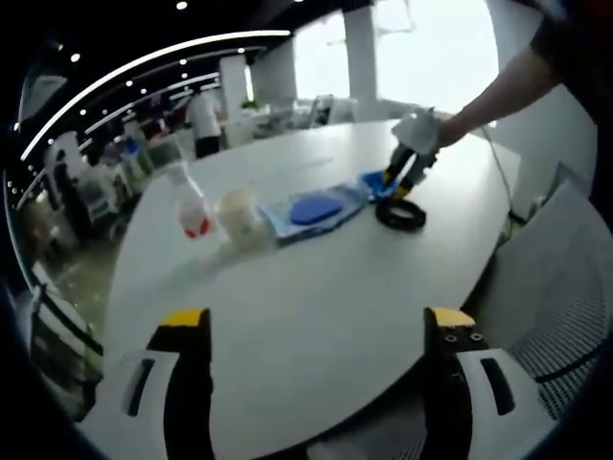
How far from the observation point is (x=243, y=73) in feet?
12.826

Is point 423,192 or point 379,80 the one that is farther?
point 379,80

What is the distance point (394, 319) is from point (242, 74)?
5799 millimetres

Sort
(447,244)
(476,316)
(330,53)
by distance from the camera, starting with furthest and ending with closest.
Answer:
(330,53) > (447,244) > (476,316)

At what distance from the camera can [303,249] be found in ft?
1.109

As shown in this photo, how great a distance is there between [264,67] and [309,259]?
6003mm

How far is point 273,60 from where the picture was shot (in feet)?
12.585

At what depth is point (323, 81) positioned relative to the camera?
3.177 m

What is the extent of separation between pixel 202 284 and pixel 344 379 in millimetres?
252

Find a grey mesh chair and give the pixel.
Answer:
(565, 287)

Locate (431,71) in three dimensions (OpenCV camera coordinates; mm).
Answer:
(1386, -1850, 1585)

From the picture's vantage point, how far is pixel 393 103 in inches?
88.90

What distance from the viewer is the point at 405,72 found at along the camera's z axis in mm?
1868

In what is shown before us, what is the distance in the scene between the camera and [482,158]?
72.0 cm

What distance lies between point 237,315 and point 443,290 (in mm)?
292

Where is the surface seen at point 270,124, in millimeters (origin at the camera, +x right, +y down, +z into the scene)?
(-669, -1539, 2730)

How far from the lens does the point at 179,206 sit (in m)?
0.249

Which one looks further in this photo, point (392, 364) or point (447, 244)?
point (447, 244)
